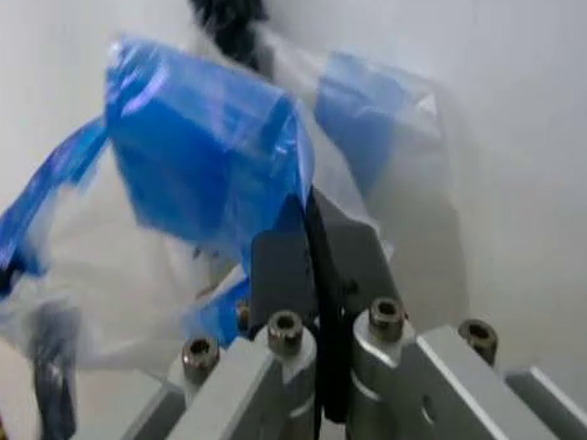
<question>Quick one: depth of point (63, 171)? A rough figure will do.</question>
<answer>That's 27 centimetres.</answer>
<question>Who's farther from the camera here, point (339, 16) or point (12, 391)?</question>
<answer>Probably point (12, 391).</answer>
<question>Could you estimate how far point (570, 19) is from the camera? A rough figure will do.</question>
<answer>Point (570, 19) sits about 28 centimetres away.</answer>
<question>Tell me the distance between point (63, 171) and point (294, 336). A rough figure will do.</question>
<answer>roughly 24 centimetres</answer>
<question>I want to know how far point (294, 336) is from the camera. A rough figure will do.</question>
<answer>9 centimetres or so.</answer>
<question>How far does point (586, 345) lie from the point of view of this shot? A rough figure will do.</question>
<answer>Roughly 33 centimetres.</answer>
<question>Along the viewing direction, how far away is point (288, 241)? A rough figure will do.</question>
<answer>Maybe 12 centimetres.</answer>
